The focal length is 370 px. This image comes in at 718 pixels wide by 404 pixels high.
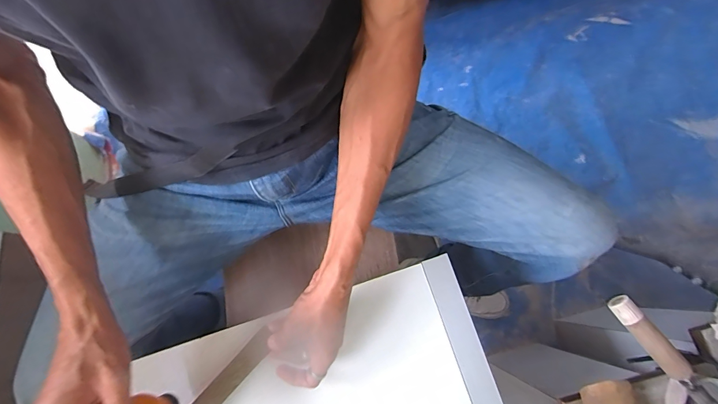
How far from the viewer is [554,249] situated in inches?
18.78

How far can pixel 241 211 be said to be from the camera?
440 mm

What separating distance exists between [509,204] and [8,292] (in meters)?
0.764

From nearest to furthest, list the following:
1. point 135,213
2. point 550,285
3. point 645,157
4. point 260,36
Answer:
point 260,36 < point 135,213 < point 550,285 < point 645,157

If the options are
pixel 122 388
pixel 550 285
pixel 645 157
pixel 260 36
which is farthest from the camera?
pixel 645 157

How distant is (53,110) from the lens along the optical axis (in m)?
0.360

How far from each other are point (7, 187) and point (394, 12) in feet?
1.227

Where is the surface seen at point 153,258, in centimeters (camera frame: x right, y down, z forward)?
(-25.0, 6.9, 44.6)

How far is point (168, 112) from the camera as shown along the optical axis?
287mm

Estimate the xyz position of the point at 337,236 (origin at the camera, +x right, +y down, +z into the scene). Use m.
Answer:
(-0.022, 0.035, 0.374)

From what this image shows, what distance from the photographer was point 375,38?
334 millimetres

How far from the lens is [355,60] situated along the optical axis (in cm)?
36.5

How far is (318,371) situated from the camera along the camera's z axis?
40.6 cm

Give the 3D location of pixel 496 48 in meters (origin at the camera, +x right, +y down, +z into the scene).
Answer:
(0.424, -0.472, 1.128)

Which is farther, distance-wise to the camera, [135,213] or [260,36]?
[135,213]

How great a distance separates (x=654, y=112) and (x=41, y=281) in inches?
61.52

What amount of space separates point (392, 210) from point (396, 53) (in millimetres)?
192

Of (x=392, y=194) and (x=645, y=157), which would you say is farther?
(x=645, y=157)

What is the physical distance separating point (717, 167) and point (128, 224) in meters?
1.462

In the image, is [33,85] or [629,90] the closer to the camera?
[33,85]

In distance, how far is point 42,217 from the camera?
1.102 feet

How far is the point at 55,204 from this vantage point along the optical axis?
0.347m

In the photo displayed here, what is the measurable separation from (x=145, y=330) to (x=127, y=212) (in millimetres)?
161
